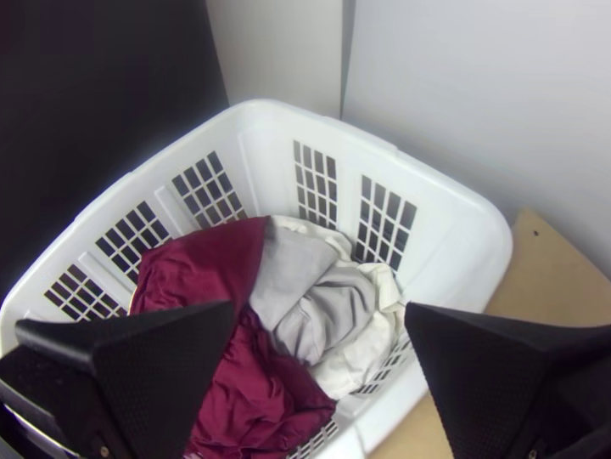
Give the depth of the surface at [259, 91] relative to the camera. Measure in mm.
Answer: Its depth is about 803 mm.
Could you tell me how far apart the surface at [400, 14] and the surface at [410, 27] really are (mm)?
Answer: Estimated: 27 mm.
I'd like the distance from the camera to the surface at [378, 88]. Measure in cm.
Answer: Approximately 47.6 cm.
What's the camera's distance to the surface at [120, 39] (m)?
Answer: Around 0.571 m.
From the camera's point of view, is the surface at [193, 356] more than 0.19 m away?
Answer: nope
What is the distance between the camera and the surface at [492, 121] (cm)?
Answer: 34.3 cm, roughly.
